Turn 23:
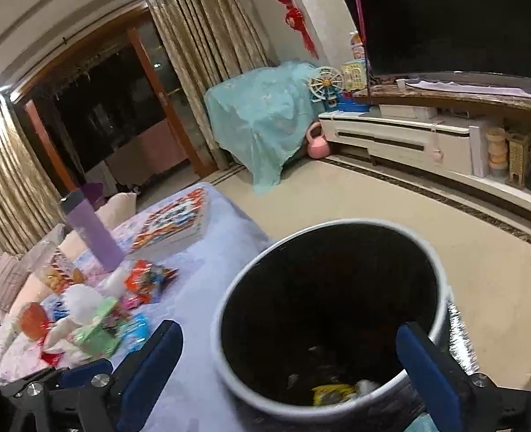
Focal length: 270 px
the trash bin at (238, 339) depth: 0.8 feet
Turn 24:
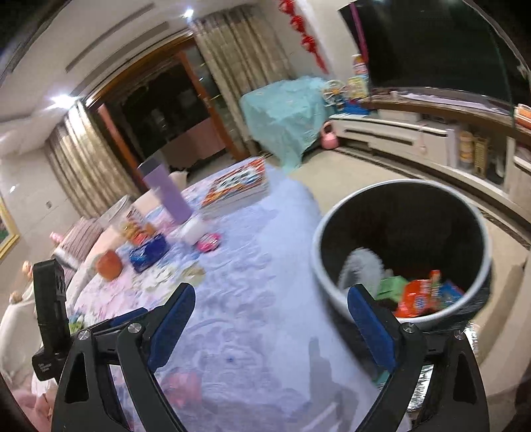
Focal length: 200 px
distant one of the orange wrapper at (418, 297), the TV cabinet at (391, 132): the TV cabinet
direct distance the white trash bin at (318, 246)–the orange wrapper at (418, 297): 0.5 feet
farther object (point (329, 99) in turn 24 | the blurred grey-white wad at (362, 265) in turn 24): point (329, 99) in turn 24
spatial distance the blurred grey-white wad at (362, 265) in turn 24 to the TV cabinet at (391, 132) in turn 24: 3.9 feet
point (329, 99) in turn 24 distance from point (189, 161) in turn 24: 9.6 feet
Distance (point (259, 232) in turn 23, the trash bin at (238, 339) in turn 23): 0.9 feet
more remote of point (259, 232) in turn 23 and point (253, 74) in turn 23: point (253, 74) in turn 23
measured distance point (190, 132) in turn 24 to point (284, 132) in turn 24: 8.0 feet
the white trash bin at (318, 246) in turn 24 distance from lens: 0.7 feet
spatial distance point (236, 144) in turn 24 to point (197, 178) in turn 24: 2.9 feet
